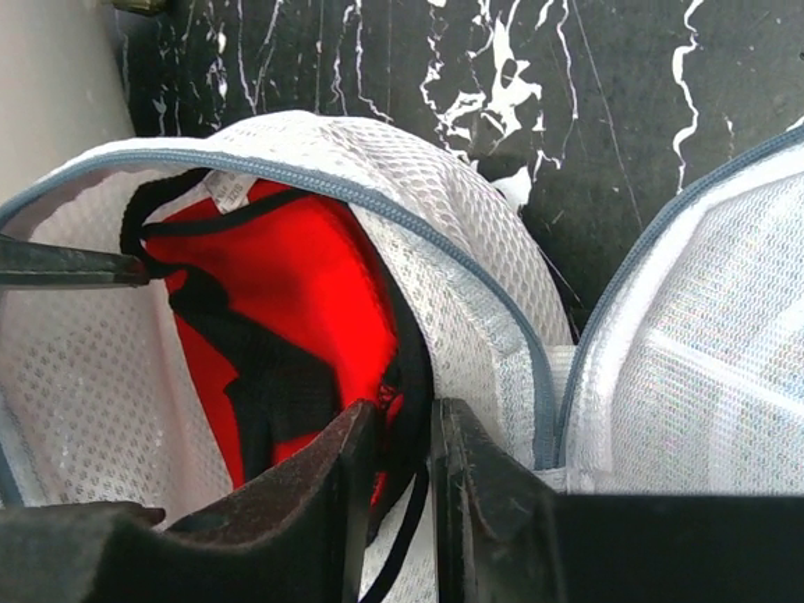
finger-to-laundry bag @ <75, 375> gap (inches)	3.9
